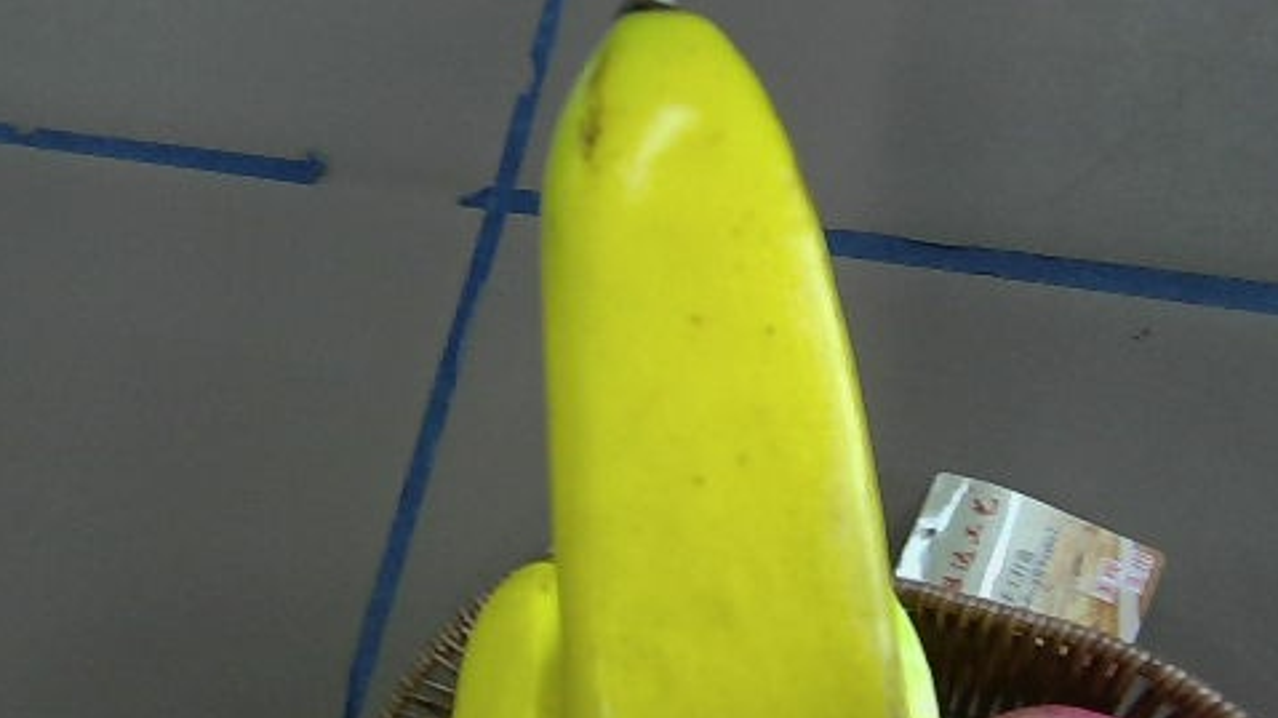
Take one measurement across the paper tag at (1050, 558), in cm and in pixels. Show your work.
Actual size: about 7.3 cm
Edge pixels: (917, 523), (1154, 586)
Size in the image = sqrt((1154 - 917)^2 + (586 - 523)^2) = 245 px
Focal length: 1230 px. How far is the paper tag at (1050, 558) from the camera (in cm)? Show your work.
Depth = focal length * actual size / size in the image = 1230 * 7.3 / 245 = 36.6 cm
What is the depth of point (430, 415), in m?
0.48
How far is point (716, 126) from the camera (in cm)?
11.9
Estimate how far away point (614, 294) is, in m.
0.11
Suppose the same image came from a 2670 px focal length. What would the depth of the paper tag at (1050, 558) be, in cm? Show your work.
Depth = focal length * actual size / size in the image = 2670 * 7.3 / 245 = 79.6 cm
